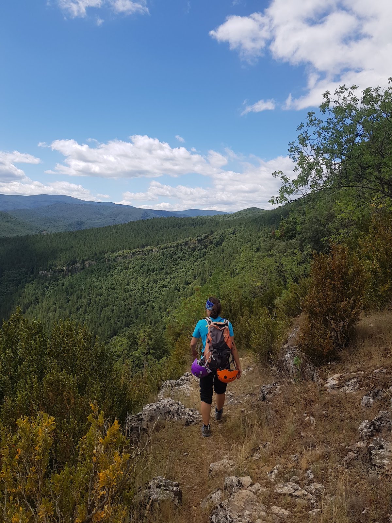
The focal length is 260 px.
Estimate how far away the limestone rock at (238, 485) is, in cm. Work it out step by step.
Endpoints: (224, 487), (250, 476)
Actual size ≈ 32.4 cm
Apparent size = √((250 - 224)² + (487 - 476)²) = 28 px
Distance from the camera = focal length · actual size / apparent size = 260 · 32.4 / 28 = 300.9 cm
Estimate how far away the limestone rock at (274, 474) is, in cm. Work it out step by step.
Endpoints: (268, 479), (281, 466)
Actual size ≈ 22.3 cm
Apparent size = √((281 - 268)² + (479 - 466)²) = 18 px
Distance from the camera = focal length · actual size / apparent size = 260 · 22.3 / 18 = 322.1 cm
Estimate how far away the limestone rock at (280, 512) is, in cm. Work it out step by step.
Endpoints: (270, 507), (289, 515)
Actual size ≈ 19.2 cm
Apparent size = √((289 - 270)² + (515 - 507)²) = 21 px
Distance from the camera = focal length · actual size / apparent size = 260 · 19.2 / 21 = 237.7 cm
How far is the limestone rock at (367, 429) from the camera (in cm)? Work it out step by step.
Endpoints: (365, 419), (365, 439)
Actual size ≈ 23.6 cm
Apparent size = 439 - 419 = 20 px
Distance from the camera = focal length · actual size / apparent size = 260 · 23.6 / 20 = 306.8 cm
